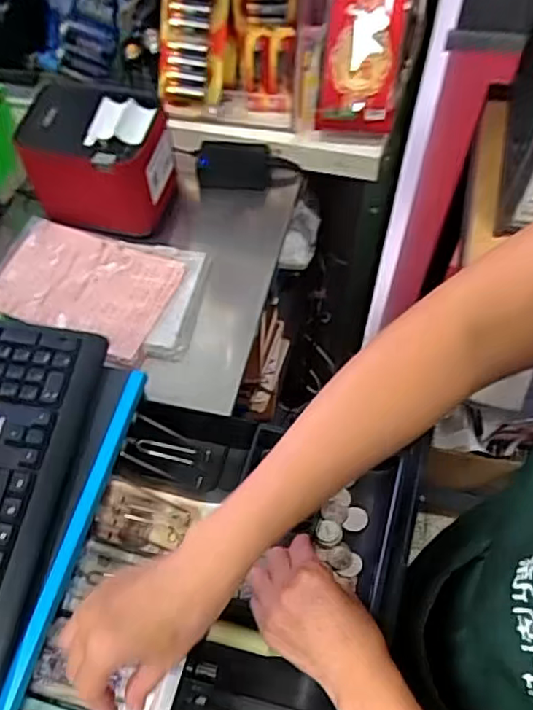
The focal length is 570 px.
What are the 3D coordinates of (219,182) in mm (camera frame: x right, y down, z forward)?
(-69, -206, 891)

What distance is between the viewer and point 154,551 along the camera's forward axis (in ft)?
1.646

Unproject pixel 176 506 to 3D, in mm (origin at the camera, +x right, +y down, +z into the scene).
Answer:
(-90, 154, 540)

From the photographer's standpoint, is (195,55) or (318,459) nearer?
(318,459)

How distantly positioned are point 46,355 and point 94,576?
0.207 m

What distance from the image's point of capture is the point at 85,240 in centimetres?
79.3

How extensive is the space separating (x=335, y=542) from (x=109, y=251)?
48.2cm

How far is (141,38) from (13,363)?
52.5 cm

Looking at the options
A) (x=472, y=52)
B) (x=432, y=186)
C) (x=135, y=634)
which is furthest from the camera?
(x=432, y=186)

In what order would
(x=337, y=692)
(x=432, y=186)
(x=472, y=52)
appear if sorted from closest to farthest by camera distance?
(x=337, y=692)
(x=472, y=52)
(x=432, y=186)

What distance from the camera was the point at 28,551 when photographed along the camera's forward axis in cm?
42.8

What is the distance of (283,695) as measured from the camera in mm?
425

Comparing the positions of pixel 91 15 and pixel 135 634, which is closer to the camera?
pixel 135 634

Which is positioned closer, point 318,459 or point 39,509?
point 318,459

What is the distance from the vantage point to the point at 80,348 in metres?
0.538

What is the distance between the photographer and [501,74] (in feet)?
4.062

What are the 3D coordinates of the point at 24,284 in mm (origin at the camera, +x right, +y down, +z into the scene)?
(-299, -68, 746)

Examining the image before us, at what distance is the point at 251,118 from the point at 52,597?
2.266 ft

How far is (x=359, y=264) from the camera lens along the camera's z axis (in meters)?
1.601

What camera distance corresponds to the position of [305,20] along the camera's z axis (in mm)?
877

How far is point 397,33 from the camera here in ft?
2.790

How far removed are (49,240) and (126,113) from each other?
16.8 centimetres

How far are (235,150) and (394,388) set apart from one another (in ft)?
2.003
